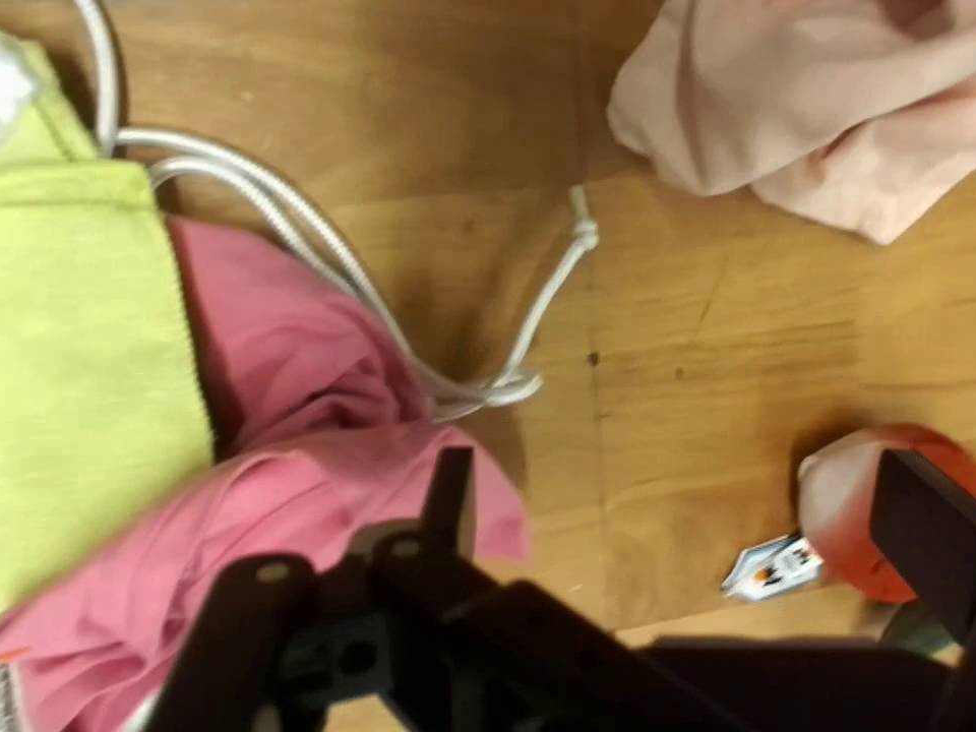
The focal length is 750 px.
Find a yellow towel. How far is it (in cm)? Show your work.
Pixel: (48, 418)
Opposite edges: (47, 65), (47, 581)
Size in the image = 581 - 65 = 516 px
True size: about 16.5 cm
Distance from the camera = focal length * true size / size in the image = 750 * 16.5 / 516 = 24.0 cm
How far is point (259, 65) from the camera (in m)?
0.27
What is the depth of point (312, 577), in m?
0.11
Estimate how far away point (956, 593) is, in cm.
12.9
